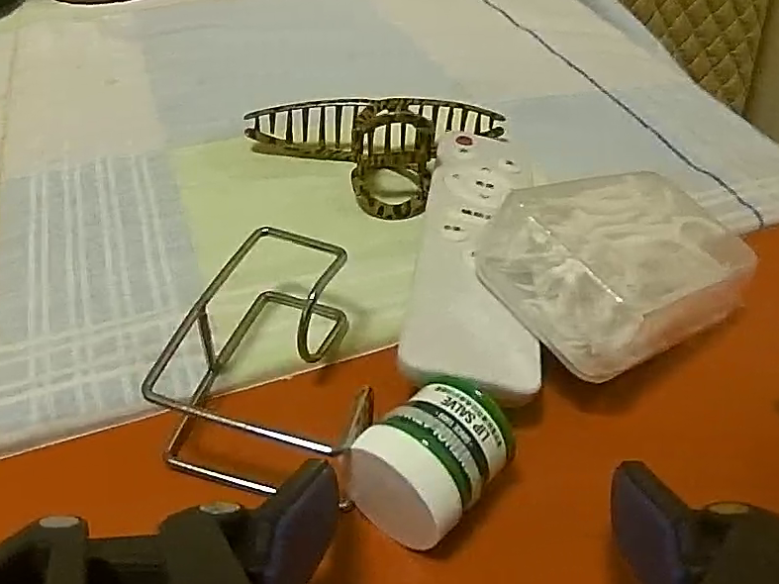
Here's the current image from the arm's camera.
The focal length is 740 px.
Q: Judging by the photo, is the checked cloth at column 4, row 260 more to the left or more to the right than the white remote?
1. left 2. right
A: 1. left
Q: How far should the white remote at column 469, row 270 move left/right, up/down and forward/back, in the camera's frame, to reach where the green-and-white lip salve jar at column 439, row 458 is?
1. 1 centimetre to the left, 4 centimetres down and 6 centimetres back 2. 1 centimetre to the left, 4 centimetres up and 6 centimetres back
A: 1. 1 centimetre to the left, 4 centimetres down and 6 centimetres back
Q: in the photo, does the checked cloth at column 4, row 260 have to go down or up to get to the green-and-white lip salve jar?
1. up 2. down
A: 2. down
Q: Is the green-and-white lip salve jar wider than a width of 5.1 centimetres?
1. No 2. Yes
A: 1. No
